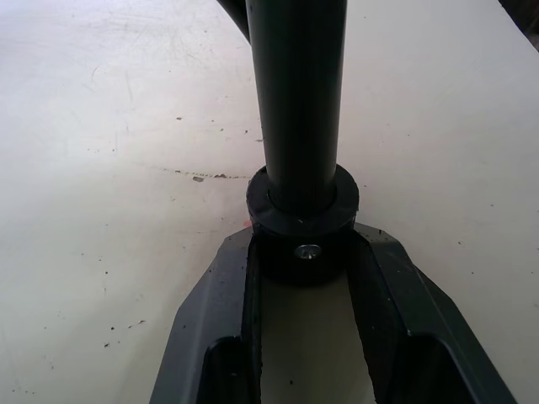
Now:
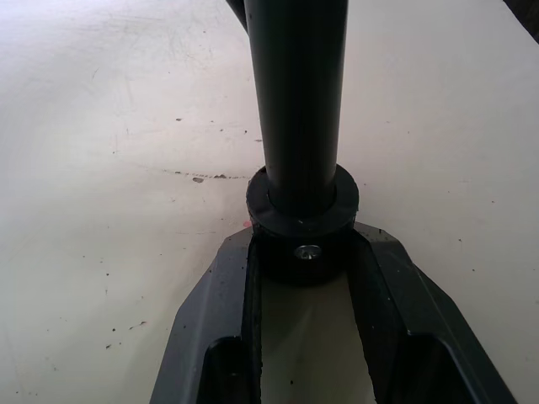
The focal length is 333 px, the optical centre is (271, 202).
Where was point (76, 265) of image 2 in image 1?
[74, 263]
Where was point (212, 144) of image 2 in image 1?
[213, 143]
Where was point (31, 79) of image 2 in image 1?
[30, 75]
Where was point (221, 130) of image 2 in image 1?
[221, 129]
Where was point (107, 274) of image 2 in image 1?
[106, 272]
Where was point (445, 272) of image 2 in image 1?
[444, 274]
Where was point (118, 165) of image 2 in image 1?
[117, 163]
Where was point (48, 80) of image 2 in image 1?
[47, 76]
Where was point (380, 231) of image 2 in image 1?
[380, 231]
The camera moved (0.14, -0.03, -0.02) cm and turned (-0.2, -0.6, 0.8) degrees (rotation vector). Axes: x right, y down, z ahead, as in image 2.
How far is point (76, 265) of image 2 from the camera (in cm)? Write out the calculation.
Match in image 1: (74, 263)
Lens distortion: small
Corrected for the turn = (74, 263) rotated by (0.2, 0.6, -0.8) degrees = (80, 264)
Disparity in x = 80 − 76 = 4 px, too small to triangulate
Estimated depth ≈ 10.3 cm
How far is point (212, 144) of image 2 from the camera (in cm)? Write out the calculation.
Match in image 1: (213, 143)
Lens distortion: small
Corrected for the turn = (213, 143) rotated by (0.2, 0.6, -0.8) degrees = (216, 143)
Disparity in x = 216 − 212 = 4 px, too small to triangulate
Estimated depth ≈ 13.7 cm
